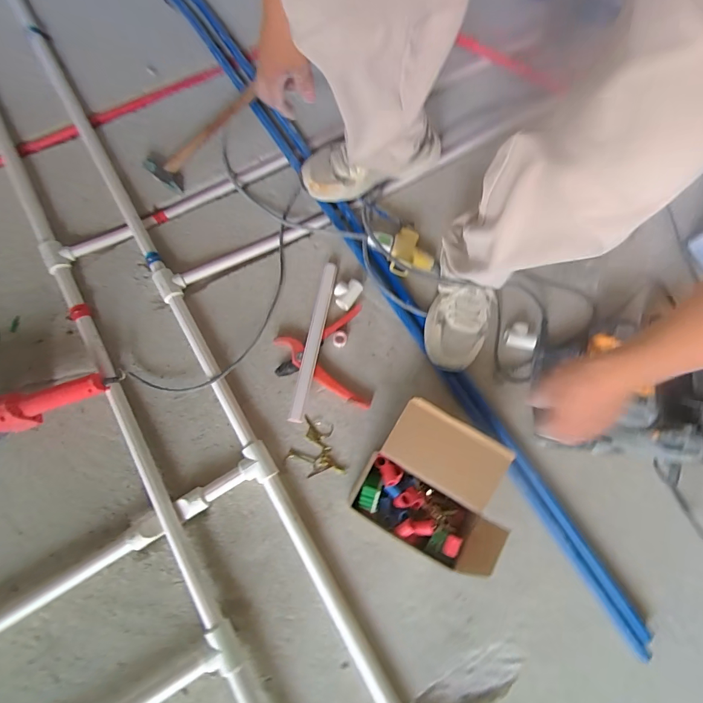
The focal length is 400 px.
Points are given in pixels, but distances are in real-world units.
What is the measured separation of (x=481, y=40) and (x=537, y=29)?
12.0 cm

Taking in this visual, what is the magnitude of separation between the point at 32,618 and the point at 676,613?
1.03 metres

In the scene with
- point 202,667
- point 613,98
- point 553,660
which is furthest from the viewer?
point 553,660

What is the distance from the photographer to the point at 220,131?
2.822 feet

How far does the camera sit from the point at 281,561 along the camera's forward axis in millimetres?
662

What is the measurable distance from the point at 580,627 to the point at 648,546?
184mm

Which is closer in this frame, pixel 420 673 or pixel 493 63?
pixel 420 673

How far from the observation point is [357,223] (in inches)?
32.51

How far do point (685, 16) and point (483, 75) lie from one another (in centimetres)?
84.0

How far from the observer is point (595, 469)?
28.96 inches

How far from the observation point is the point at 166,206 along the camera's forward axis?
831mm

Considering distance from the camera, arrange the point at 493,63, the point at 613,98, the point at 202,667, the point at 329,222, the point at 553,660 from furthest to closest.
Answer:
the point at 493,63, the point at 329,222, the point at 553,660, the point at 202,667, the point at 613,98

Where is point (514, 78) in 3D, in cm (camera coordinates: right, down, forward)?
(38.5, -64.3, 94.6)

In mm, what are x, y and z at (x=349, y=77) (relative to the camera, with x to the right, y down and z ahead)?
(-2, -330, 482)

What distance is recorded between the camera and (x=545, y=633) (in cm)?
65.4

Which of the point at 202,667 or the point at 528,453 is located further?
the point at 528,453

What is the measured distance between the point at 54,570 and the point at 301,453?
0.43 meters

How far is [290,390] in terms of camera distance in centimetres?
74.7

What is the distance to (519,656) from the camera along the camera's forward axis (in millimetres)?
648

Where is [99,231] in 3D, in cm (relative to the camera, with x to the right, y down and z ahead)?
(-49.7, -23.7, 79.0)

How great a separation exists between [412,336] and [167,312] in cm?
47.0

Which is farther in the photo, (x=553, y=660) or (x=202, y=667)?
(x=553, y=660)

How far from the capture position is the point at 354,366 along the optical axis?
2.470 ft
